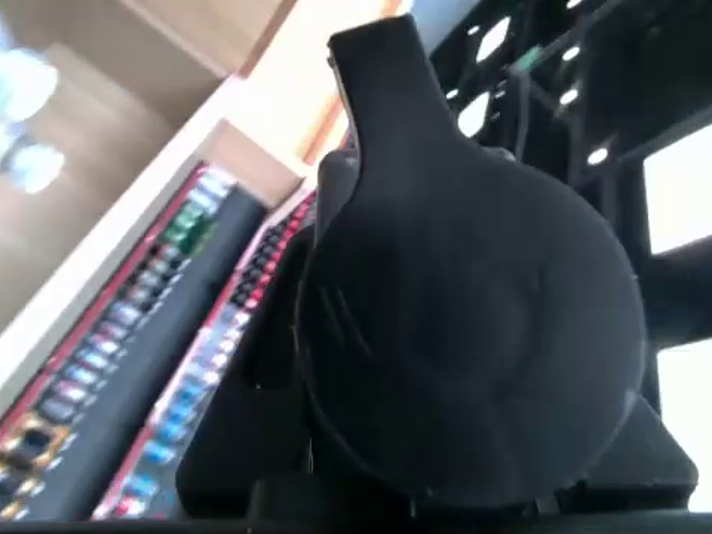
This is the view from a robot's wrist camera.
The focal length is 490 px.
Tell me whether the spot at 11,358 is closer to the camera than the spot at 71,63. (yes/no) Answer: Yes
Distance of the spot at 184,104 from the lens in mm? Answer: 722 millimetres
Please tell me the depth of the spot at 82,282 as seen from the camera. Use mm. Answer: 362 millimetres
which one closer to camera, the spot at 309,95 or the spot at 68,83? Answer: The spot at 68,83
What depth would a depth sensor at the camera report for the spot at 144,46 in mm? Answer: 670 millimetres
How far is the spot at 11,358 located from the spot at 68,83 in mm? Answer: 419 millimetres
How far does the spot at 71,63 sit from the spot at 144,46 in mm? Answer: 100 millimetres
